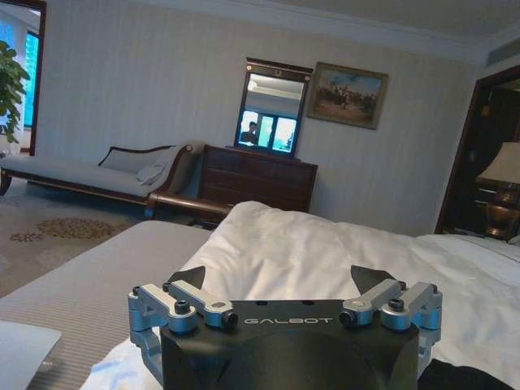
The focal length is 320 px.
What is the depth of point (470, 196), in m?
3.374
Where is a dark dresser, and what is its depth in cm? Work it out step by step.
Pixel: (237, 175)
Endpoints: (202, 172), (313, 187)
Size in the image = sqrt((313 - 202)^2 + (187 - 172)^2) = 112 px
Real size ≈ 113.4 cm
Distance = focal length * real size / size in the image = 320 * 113.4 / 112 = 324.0 cm
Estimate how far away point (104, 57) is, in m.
3.632
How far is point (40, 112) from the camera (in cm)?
375.5
